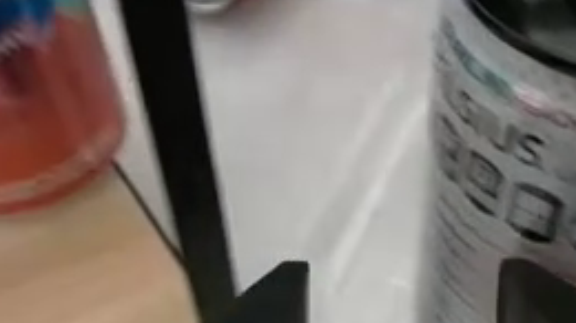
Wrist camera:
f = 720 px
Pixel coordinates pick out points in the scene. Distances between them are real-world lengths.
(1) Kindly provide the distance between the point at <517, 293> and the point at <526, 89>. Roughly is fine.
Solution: The distance is about 3 centimeters.
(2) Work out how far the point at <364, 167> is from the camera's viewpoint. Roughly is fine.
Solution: Somewhere near 29 centimeters.
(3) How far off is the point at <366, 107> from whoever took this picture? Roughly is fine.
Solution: About 32 centimeters from the camera.
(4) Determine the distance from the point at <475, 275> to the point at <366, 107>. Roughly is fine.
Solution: Best guess: 20 centimeters.
